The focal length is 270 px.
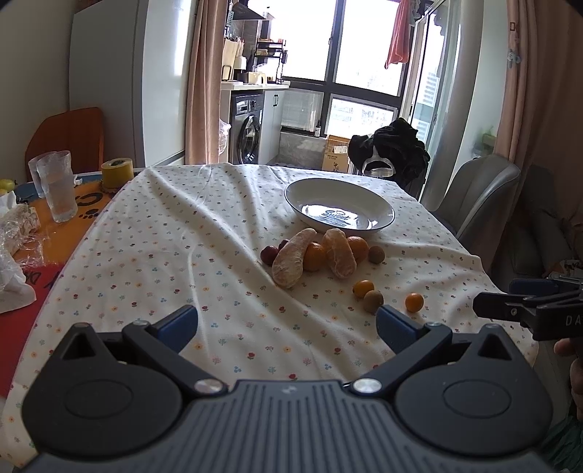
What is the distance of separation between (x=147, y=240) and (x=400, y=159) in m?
1.275

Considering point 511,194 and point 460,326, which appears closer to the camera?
point 460,326

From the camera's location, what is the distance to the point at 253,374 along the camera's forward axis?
0.751 feet

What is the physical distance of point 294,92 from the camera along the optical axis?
8.884 feet

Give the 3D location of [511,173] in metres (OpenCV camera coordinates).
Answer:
(0.933, -0.291, 0.820)

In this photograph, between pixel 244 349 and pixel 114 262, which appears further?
pixel 114 262

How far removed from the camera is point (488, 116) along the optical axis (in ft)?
3.414

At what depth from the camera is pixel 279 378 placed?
229 mm

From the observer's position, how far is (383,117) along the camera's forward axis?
2.641 meters

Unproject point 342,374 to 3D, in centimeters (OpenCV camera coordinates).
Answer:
(5.3, 13.0, 24.0)

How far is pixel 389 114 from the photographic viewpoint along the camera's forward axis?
2.599 m

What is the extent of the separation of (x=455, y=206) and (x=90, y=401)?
152.5cm

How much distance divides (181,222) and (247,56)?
2815 mm

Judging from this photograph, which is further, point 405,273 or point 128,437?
point 405,273

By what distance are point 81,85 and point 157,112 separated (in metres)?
0.460

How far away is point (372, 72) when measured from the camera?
2355 millimetres

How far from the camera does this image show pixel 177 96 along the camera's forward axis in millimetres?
1067

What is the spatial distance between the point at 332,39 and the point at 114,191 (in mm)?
2816

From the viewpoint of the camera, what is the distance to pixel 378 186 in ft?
2.267

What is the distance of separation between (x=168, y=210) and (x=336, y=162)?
2363mm

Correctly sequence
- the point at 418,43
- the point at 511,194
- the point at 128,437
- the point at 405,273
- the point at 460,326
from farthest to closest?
the point at 418,43
the point at 511,194
the point at 405,273
the point at 460,326
the point at 128,437

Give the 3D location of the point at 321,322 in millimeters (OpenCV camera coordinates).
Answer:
(36, 87, 283)

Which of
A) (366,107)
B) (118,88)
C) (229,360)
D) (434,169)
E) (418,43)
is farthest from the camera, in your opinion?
(366,107)
